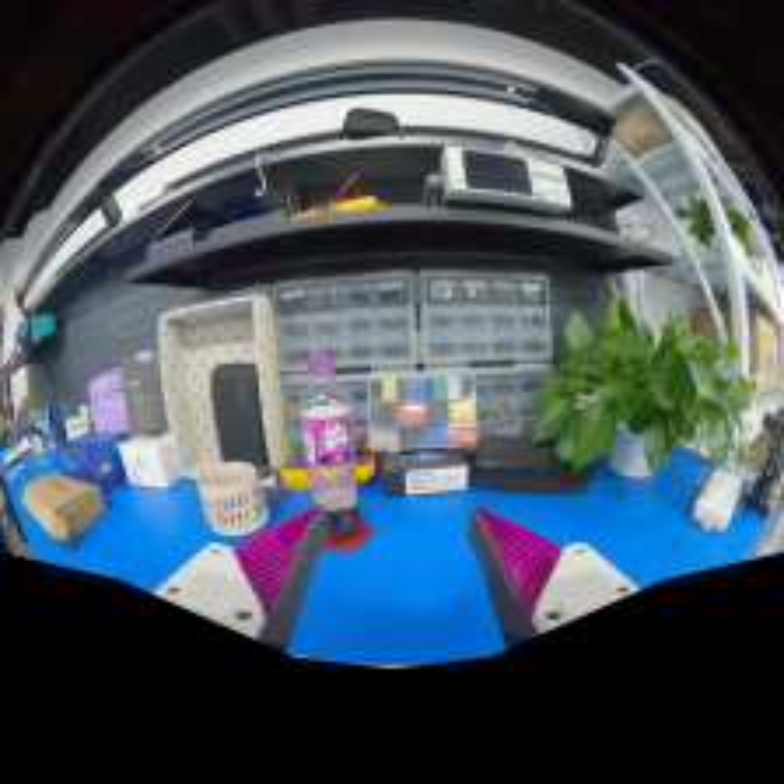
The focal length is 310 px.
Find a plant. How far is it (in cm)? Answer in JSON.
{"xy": [642, 383], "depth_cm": 36.8}
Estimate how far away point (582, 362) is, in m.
0.405
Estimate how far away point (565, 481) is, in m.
0.417
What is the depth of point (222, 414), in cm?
50.2
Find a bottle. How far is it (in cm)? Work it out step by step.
Pixel: (323, 411)
Edges: (307, 449), (353, 445)
Size in pixels = √((353 - 307)² + (449 - 445)²) = 46 px
Actual size ≈ 5.2 cm
Depth = focal length × actual size / size in pixels = 310 × 5.2 / 46 = 35.0 cm
